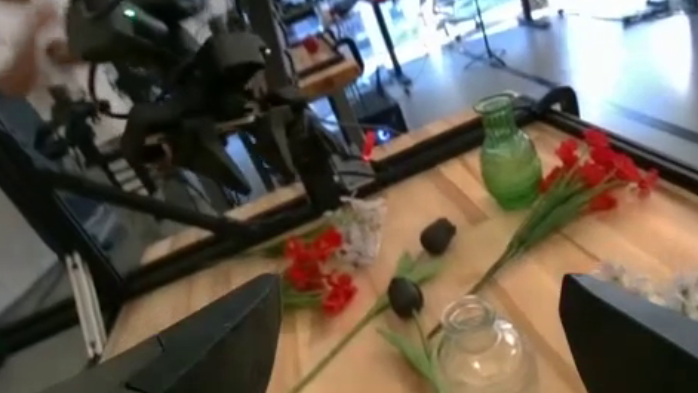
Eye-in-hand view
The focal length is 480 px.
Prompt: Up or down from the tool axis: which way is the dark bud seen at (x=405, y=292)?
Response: down

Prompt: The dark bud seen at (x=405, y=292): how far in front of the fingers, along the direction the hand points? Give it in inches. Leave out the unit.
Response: 13.2

